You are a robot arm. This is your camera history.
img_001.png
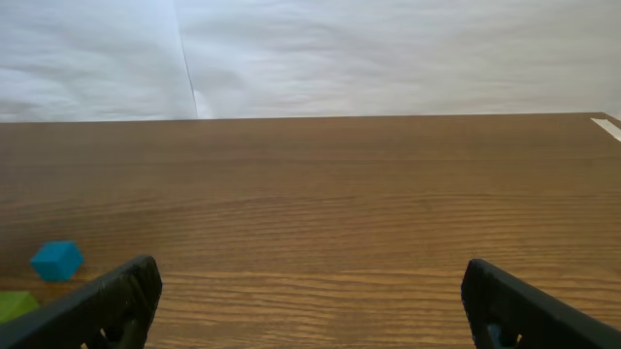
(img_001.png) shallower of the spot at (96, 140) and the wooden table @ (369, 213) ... the wooden table @ (369, 213)
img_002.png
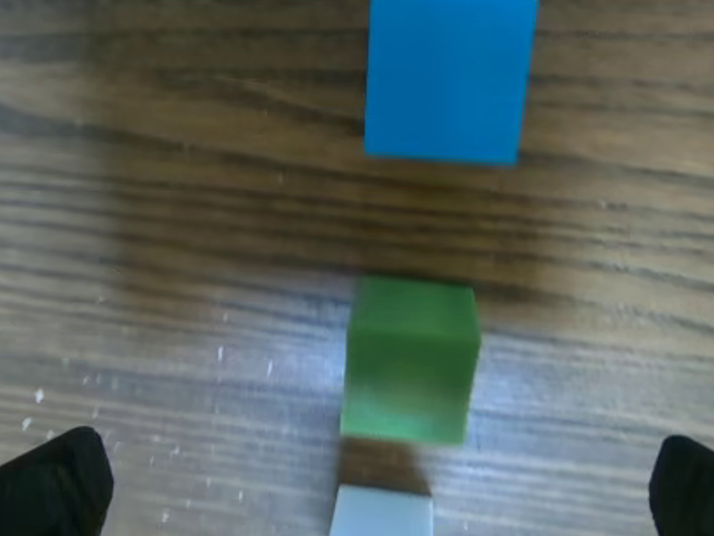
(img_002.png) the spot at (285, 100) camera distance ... 4.8 inches
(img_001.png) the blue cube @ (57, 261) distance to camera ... 11.8 inches
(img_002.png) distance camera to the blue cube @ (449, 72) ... 3.6 inches
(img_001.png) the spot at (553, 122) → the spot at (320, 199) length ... 18.9 inches
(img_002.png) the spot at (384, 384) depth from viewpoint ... 4.4 inches
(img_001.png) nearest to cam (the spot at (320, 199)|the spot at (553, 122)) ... the spot at (320, 199)
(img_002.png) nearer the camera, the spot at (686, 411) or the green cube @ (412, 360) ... the green cube @ (412, 360)
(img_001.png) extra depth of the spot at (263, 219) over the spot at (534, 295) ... 11.9 inches
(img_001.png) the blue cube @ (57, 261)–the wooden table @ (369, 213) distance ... 12.7 inches
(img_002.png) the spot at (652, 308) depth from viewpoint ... 5.0 inches
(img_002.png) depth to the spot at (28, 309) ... 5.7 inches
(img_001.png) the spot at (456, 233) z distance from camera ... 13.6 inches
